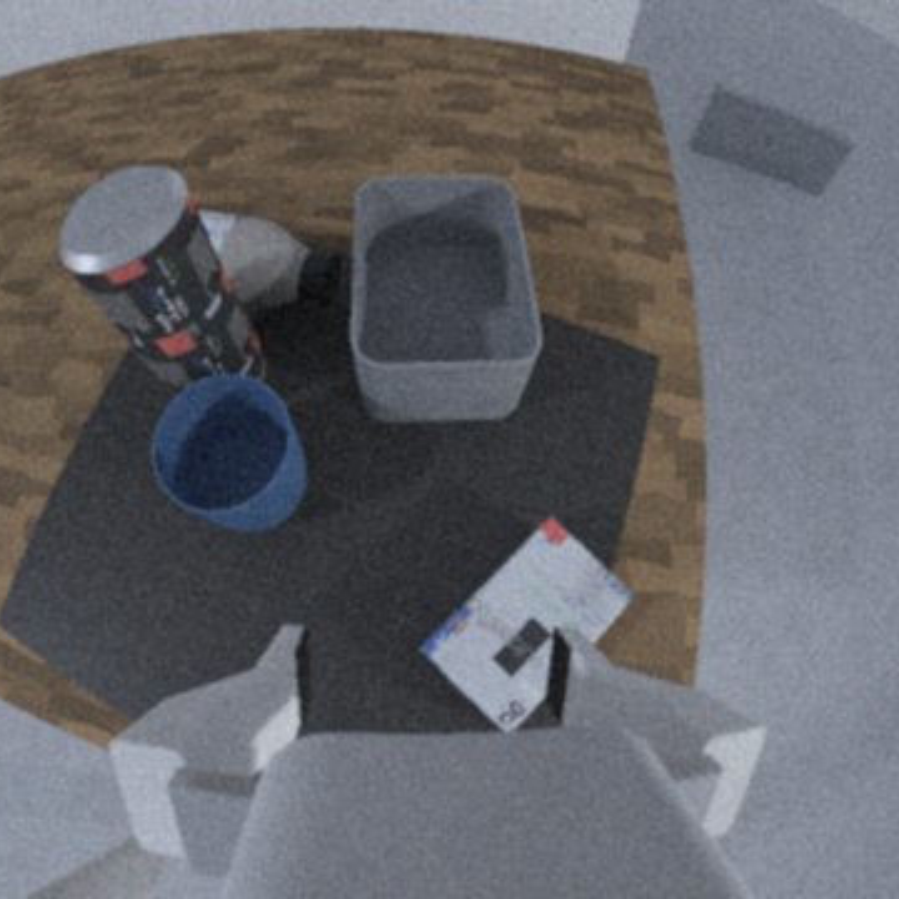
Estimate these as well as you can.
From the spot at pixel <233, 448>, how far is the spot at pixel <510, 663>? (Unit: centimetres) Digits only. 16.9
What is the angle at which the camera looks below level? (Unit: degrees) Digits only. 70
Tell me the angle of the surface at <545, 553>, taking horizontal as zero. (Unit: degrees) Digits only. 0
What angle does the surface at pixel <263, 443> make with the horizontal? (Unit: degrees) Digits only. 1
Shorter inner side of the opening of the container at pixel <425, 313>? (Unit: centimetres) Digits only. 7.8
